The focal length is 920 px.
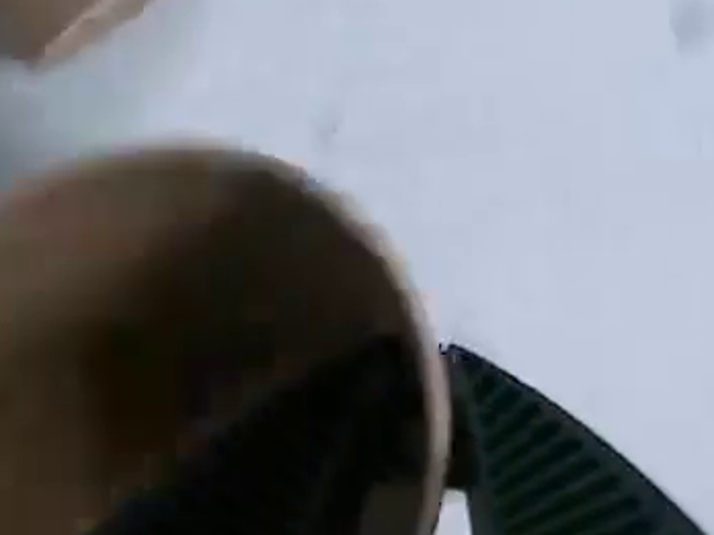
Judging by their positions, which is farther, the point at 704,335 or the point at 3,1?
the point at 704,335

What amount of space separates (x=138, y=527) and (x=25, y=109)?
0.405ft

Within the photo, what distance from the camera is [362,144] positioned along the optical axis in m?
0.21

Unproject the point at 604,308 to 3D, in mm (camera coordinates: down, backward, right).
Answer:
(10, -226, 61)

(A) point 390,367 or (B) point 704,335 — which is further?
(B) point 704,335

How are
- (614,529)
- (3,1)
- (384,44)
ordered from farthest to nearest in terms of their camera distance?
(384,44) → (3,1) → (614,529)

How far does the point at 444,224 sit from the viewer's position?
0.22 meters

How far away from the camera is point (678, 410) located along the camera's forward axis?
0.23 m

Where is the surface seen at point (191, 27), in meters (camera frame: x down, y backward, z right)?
(-0.052, -0.204, -0.036)

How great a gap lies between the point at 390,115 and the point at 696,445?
0.374ft

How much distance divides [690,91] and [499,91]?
54mm

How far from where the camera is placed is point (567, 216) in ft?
0.73

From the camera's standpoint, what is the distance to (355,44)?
8.32 inches

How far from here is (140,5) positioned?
0.20m

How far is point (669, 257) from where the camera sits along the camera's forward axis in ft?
0.76

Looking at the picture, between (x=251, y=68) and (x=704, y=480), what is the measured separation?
0.495 ft

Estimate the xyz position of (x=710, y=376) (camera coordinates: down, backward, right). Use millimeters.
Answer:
(28, -232, 91)

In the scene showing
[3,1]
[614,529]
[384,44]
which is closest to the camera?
[614,529]

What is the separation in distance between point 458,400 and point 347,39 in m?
0.12

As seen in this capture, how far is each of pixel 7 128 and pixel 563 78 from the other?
0.13 meters

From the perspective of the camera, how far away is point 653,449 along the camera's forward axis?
0.747 feet

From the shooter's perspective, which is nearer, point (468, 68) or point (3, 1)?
point (3, 1)

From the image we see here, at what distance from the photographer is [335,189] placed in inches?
8.29
